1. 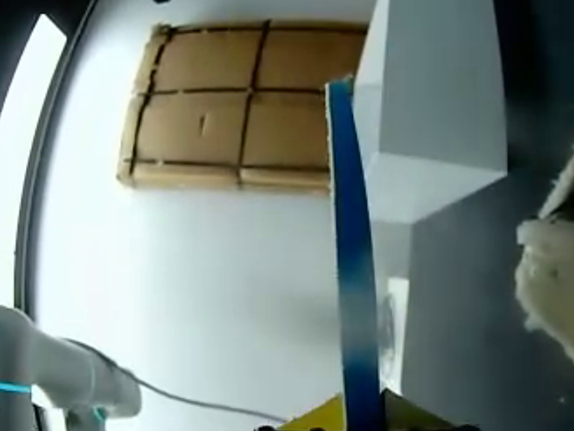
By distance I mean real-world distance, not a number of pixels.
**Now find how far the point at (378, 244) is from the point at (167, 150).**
1.02 metres.

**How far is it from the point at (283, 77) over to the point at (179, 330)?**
1.19 metres.

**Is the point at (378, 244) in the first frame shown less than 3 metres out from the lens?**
Yes.

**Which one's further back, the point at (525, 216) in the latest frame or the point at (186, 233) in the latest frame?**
The point at (186, 233) in the latest frame.

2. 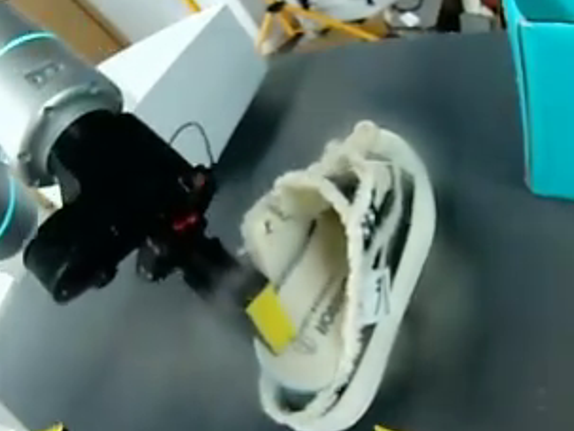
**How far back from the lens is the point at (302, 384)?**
0.23 metres.

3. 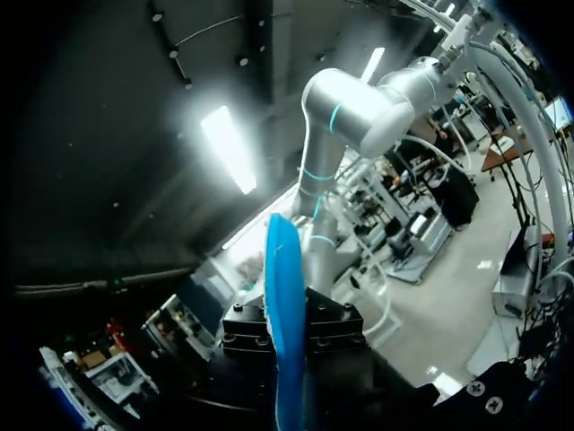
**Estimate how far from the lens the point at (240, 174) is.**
2.86 metres.

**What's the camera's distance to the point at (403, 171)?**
2.03 metres.

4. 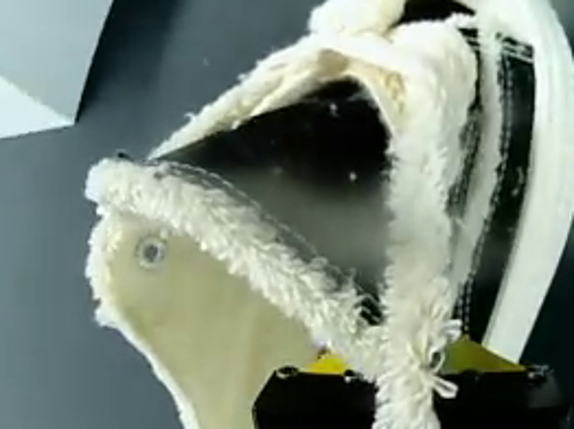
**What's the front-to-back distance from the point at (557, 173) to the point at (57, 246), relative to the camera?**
0.17 metres.

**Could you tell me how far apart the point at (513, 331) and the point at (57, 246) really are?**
0.29 metres.

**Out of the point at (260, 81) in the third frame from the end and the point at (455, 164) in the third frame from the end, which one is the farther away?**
The point at (260, 81) in the third frame from the end.

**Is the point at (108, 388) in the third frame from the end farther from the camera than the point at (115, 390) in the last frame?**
Yes.

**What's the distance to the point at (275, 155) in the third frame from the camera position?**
4.47 metres.

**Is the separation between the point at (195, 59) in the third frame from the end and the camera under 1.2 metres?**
Yes.

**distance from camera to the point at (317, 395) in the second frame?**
0.23 metres.

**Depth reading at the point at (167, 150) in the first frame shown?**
1.58 metres.

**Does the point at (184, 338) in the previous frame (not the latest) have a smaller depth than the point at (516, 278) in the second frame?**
No.

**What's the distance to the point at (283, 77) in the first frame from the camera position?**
1.54 metres.

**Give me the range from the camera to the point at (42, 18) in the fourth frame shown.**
0.28 metres.

